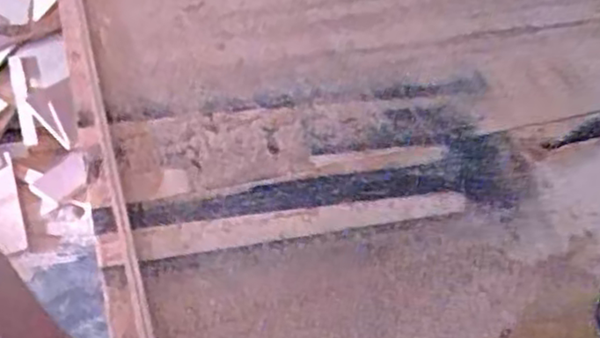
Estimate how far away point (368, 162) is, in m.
0.712
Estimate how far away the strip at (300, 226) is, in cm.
65.7
